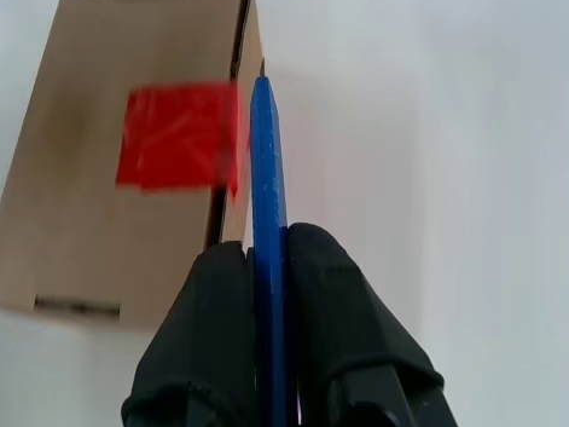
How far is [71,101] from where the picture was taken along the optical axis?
0.194m

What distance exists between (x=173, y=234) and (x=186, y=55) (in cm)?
7.7

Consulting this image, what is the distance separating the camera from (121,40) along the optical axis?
20.2 centimetres

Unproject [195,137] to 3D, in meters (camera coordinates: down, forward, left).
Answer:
(-0.029, 0.178, 0.034)

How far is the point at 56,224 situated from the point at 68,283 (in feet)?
0.084

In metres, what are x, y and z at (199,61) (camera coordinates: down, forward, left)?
(-0.062, 0.192, 0.035)

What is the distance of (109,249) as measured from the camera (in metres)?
0.171

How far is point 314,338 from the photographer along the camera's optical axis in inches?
2.49

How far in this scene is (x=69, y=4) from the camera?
0.685 feet

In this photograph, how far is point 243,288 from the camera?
0.071 meters

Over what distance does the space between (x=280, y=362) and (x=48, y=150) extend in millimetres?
161

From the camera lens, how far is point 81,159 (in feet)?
0.605

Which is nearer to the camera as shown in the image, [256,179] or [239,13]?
[256,179]

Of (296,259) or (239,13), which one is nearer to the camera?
(296,259)

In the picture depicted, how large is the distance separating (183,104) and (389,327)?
0.467 ft

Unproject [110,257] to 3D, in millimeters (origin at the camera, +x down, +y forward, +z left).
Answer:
(16, 170, 65)

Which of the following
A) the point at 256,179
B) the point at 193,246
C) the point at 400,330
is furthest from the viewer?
the point at 193,246

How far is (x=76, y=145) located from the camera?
18.7 cm

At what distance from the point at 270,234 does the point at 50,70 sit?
6.60 inches

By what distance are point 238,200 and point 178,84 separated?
53mm

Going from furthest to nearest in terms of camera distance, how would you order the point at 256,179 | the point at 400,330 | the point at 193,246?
the point at 193,246 → the point at 256,179 → the point at 400,330

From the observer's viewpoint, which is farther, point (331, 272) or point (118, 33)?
point (118, 33)

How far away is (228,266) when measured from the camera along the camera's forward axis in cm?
7.6
